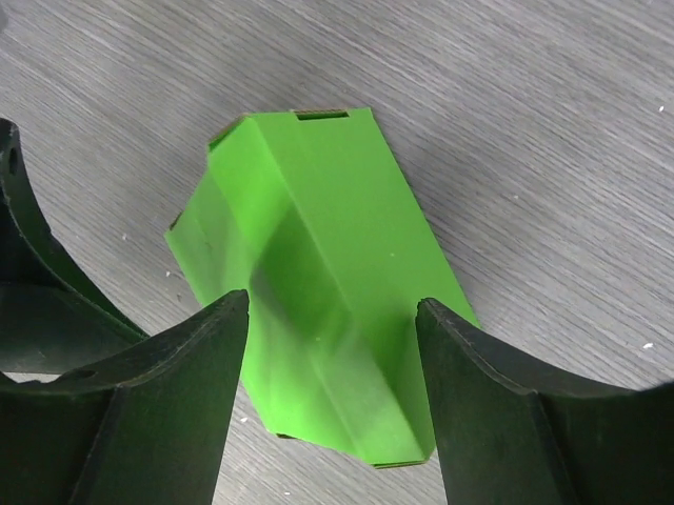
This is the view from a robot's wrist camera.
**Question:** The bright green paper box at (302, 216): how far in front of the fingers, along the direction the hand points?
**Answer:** 1.2 centimetres

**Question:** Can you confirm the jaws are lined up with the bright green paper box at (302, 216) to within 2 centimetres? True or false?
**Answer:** false

